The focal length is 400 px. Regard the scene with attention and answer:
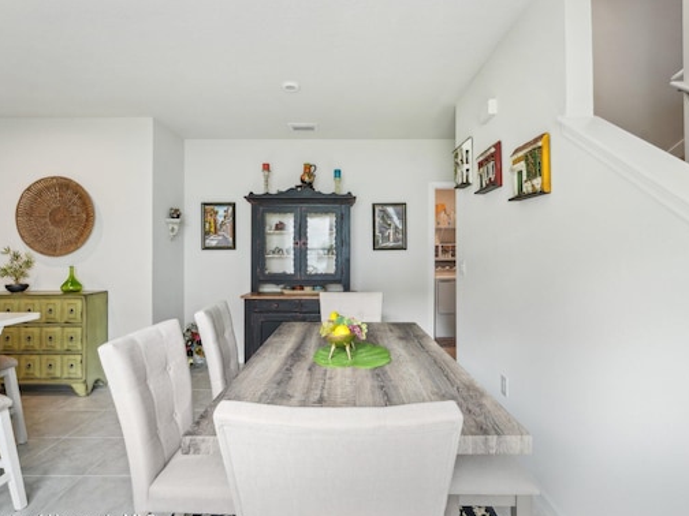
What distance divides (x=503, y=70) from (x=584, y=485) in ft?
7.19

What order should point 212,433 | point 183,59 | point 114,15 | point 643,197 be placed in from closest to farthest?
point 212,433, point 643,197, point 114,15, point 183,59

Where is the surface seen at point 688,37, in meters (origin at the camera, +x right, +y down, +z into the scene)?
(1.68, -1.08, 1.95)

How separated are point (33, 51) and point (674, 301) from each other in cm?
353

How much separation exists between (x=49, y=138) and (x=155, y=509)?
3913 millimetres

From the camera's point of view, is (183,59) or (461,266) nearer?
(183,59)

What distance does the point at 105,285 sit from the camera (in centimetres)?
379

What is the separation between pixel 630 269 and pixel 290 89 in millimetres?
2621

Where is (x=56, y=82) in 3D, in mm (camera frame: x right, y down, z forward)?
(-2152, -1315, 2984)

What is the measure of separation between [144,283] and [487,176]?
3154mm

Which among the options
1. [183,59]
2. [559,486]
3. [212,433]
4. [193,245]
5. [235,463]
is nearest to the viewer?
[235,463]

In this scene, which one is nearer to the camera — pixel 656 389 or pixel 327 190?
pixel 656 389

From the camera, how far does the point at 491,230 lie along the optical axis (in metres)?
2.63

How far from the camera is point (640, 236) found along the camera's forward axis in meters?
1.27

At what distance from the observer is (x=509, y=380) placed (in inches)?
92.7

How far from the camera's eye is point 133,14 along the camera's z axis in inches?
83.9

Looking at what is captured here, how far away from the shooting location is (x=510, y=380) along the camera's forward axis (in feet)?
7.66

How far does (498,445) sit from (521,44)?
209 cm

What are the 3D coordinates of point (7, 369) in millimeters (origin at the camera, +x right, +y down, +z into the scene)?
(-2002, 661, 2379)

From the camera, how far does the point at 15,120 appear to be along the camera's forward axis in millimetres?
3788

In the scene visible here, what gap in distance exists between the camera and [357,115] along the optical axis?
146 inches

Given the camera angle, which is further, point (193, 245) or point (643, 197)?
point (193, 245)

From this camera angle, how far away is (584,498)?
1591 mm
